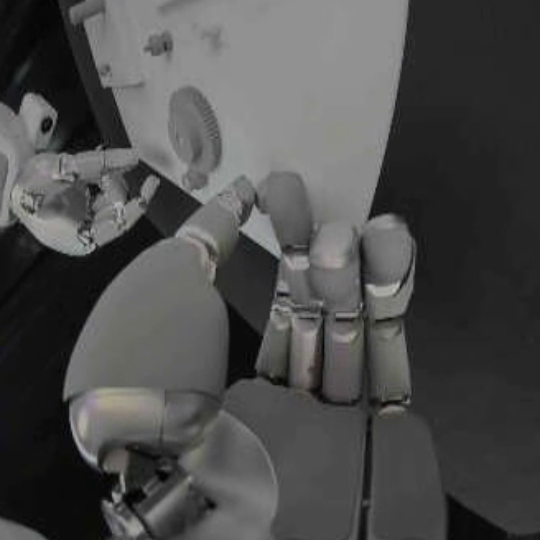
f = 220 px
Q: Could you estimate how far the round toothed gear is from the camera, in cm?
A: 15.7
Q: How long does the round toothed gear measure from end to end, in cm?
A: 7.6
